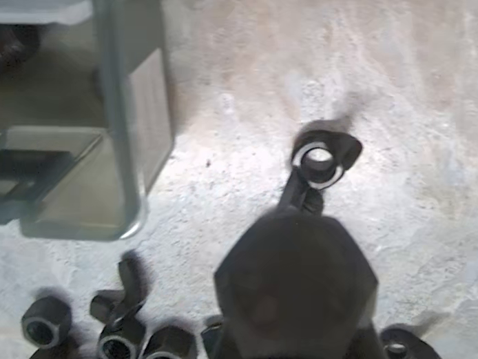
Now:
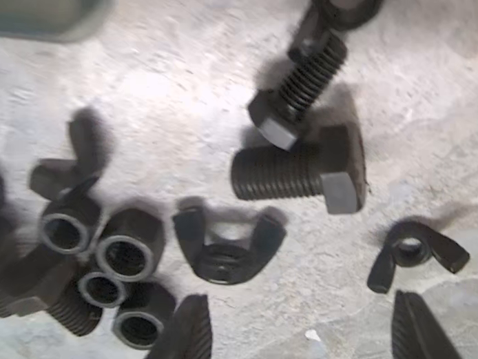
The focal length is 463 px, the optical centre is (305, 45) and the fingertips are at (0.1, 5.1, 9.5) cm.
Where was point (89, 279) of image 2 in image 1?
out of view
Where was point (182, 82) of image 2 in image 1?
[203, 228]
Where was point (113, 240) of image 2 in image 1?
[156, 355]
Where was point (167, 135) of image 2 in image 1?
[193, 268]
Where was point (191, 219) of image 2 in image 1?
[215, 334]
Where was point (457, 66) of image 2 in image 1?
[413, 206]
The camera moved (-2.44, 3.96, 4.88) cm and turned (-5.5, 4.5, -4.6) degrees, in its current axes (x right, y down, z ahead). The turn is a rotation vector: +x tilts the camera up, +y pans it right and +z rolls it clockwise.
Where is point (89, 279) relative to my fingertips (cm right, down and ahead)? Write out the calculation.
Same point in image 1: out of view, so can't triangulate
Depth ≈ 18.4 cm
Right of the camera ≈ -8.5 cm
Down from the camera ≈ 8.6 cm
Offset = (right, down, depth) - fingertips = (-8.5, 8.6, 18.4) - (0.1, 5.1, 9.5) = (-8.6, 3.5, 8.9) cm
Between the fingers? no
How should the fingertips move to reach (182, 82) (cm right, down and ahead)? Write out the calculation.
Same point in image 1: (203, 228)
Lens distortion: small, but non-square pixels can throw off triangulation
Depth ≈ 15.8 cm
Right of the camera = (x - centre x) × depth / focal length = (182 - 305) × 15.8 / 463 = -4.2 cm
Down from the camera = (y - centre y) × depth / focal length = (82 - 45) × 15.8 / 463 = 1.3 cm
Offset = (right, down, depth) - fingertips = (-4.2, 1.3, 15.8) - (0.1, 5.1, 9.5) = (-4.3, -3.8, 6.3) cm
Between the fingers? no
